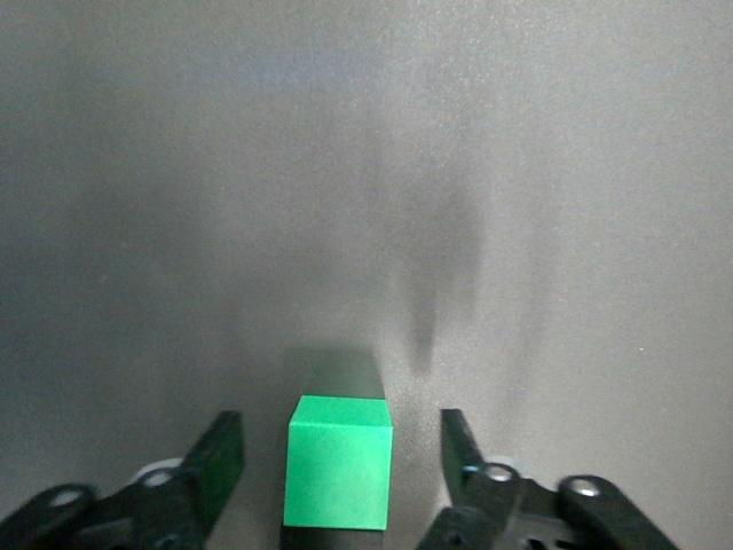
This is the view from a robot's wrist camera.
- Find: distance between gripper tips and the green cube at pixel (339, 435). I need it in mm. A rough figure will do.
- ~37 millimeters
